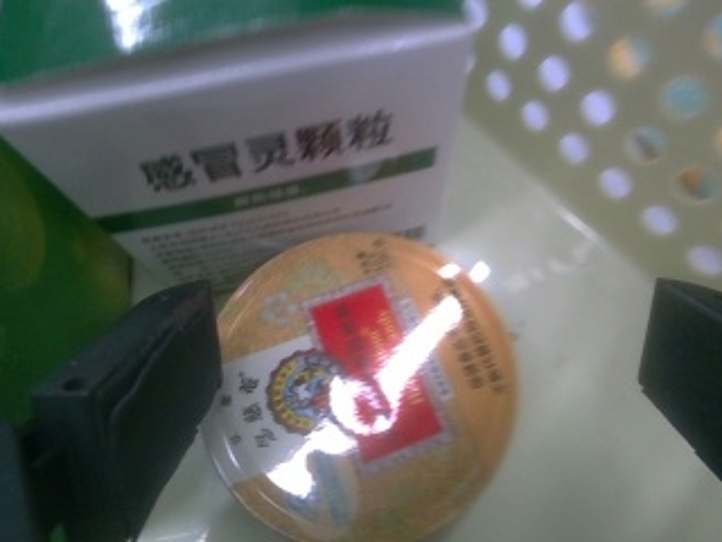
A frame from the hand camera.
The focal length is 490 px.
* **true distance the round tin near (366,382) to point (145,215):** 5.8 centimetres
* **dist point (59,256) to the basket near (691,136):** 13.8 centimetres
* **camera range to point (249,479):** 10.3 centimetres
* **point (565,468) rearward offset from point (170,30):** 4.1 centimetres
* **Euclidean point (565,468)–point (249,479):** 7.6 centimetres
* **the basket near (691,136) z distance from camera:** 10.6 centimetres
